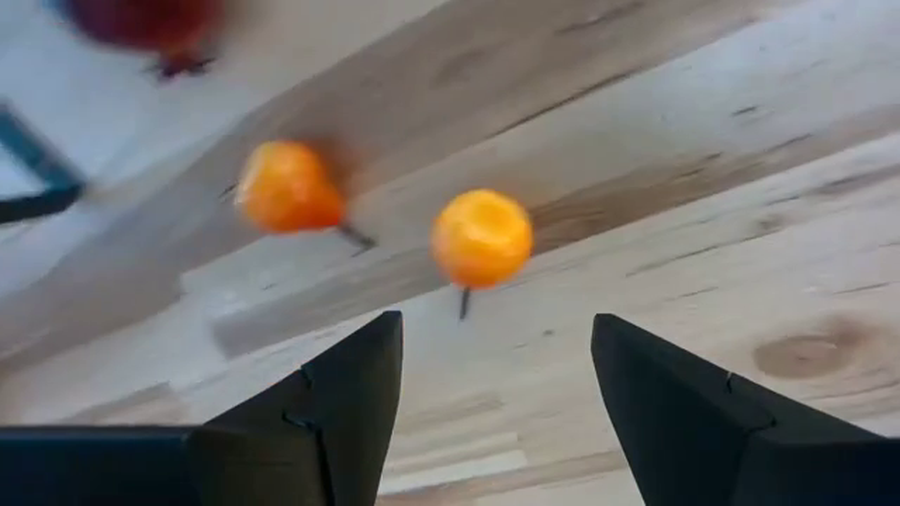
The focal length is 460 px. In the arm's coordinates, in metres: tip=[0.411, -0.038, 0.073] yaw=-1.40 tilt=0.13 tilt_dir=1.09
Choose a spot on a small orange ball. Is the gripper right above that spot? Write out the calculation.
Small orange ball: pixel (483, 236)
Going straight down, the gripper lands at: (497, 287)
Gap right in the picture ~ -0.005 m
Gap up in the picture ~ 0.016 m
Picture right, in the arm's axes = (cos(yaw), sin(yaw)) = (cos(-1.40), sin(-1.40)) = (0.170, -0.985)
Picture up, in the arm's axes = (-sin(yaw), cos(yaw)) = (0.985, 0.170)
Move = gap right * picture right + gap up * picture up = -0.005 * (0.170, -0.985) + 0.016 * (0.985, 0.170) = (0.015, 0.008) m
New position = tip + move = (0.411, -0.038) + (0.015, 0.008) = (0.426, -0.030) m
Length of the move = sqrt(0.015**2 + 0.008**2) = 0.017 m
Lined up (within 0.02 m)? 0.017 < 0.02, so yes
